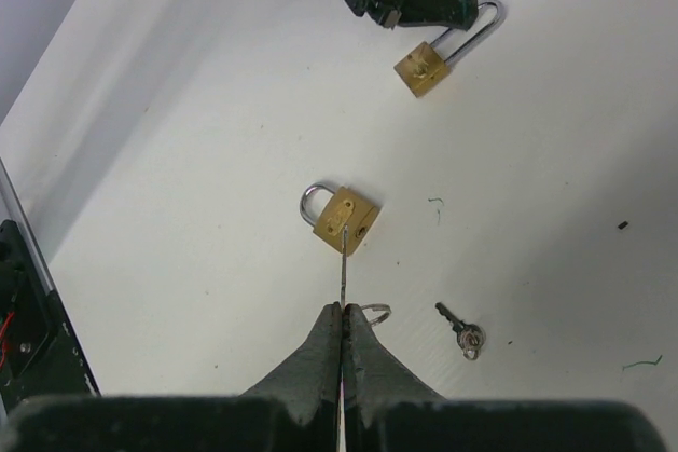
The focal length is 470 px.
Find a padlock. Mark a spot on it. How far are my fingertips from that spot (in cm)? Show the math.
Where the fingertips would meet: pixel (341, 313), depth: about 15.0 cm
Padlock: pixel (350, 213), depth: about 29.7 cm
Ahead = object depth - fingertip depth = 29.7 - 15.0 = 14.7 cm
Right of the fingertips: about 0.4 cm
Down from the fingertips: about -4.7 cm
Distance = sqrt(ahead^2 + right^2 + down^2) = sqrt(14.7^2 + 0.4^2 + (-4.7)^2) = 15.4 cm
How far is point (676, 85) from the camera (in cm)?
22.9
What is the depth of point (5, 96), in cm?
65.8
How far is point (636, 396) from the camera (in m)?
0.211
